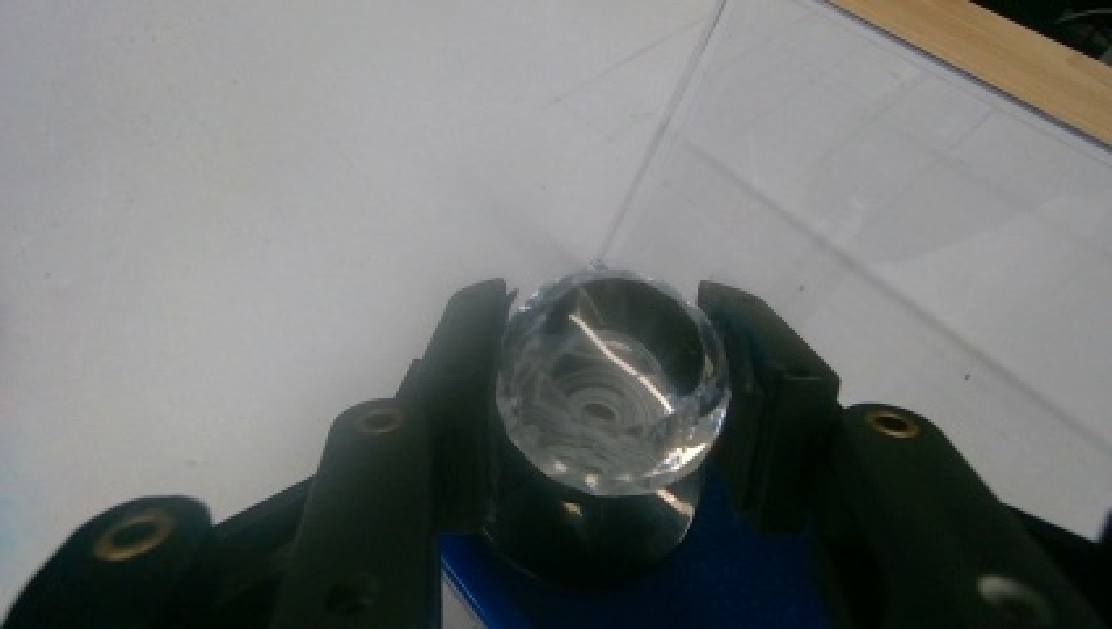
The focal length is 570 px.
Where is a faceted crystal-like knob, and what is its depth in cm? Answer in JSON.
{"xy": [612, 370], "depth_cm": 8.7}
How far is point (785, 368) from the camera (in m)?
0.076
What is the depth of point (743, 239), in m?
0.197
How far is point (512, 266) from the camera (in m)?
0.187
